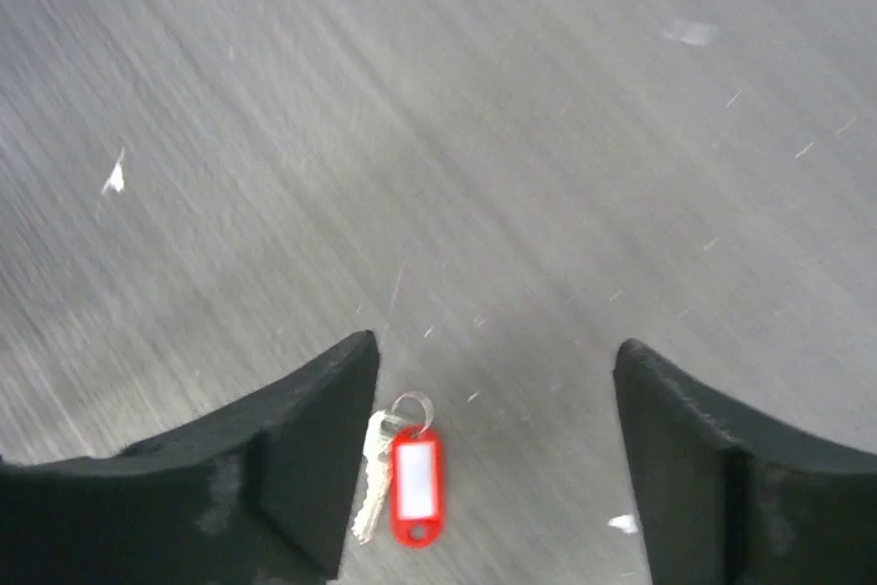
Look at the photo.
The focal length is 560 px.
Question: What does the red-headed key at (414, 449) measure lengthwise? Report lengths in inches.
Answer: 1.9 inches.

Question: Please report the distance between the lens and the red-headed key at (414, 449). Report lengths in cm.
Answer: 23.3 centimeters.

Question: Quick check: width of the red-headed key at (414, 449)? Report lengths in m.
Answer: 0.021 meters.

